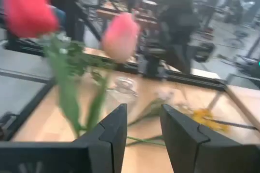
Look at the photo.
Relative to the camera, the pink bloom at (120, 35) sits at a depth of 14.5 cm.
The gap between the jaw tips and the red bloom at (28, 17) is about 12.6 cm.
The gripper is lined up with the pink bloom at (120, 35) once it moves 1.7 cm to the left and 4.8 cm up.
